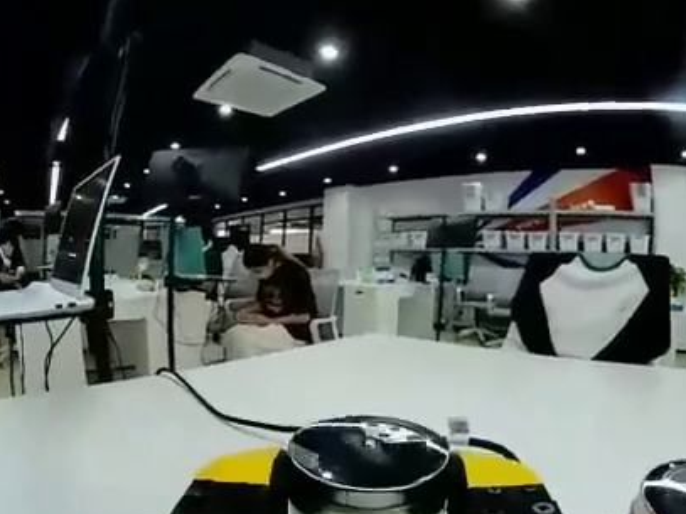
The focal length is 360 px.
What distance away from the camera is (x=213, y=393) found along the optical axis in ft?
1.51

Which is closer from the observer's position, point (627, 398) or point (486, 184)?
point (627, 398)

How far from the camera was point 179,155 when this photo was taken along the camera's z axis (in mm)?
1738

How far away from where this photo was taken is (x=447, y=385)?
528mm

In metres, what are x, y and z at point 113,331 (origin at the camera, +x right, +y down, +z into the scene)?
(-1.256, 0.365, 1.616)

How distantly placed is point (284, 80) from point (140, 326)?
2.27m

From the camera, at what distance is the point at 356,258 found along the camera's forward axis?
5347mm

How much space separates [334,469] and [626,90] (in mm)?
4233

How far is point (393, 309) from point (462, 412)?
311.7 cm

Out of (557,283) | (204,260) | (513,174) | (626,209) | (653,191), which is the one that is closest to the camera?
(557,283)

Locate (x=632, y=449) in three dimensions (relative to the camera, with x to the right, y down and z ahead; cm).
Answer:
(31.1, 19.9, 24.3)

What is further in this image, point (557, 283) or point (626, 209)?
point (626, 209)

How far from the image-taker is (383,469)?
0.307 ft

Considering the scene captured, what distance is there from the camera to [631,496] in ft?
0.56

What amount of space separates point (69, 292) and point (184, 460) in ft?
1.39

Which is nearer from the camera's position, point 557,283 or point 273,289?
point 557,283

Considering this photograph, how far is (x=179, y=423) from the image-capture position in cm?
35.0

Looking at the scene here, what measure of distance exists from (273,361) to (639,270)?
0.87 metres

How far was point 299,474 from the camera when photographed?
0.09m

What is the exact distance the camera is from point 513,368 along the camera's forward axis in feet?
1.99

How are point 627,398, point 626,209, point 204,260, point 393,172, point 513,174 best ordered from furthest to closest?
point 393,172
point 513,174
point 626,209
point 204,260
point 627,398

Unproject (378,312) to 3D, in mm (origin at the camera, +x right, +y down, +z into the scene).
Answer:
(323, 509, 3225)

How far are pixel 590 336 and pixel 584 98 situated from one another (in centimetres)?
363.8
